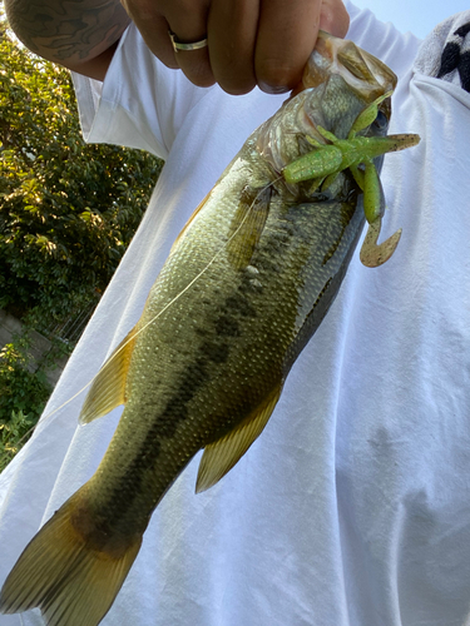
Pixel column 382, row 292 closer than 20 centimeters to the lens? No
